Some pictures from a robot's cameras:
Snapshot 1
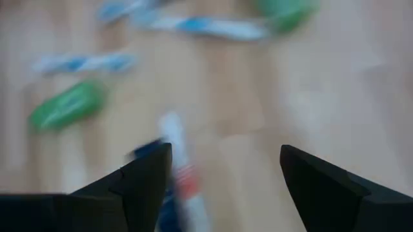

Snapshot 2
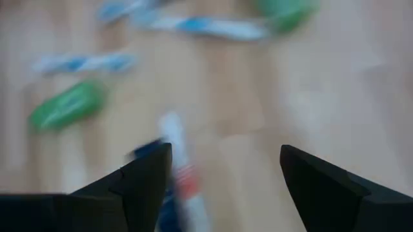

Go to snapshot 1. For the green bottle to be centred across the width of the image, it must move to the right.
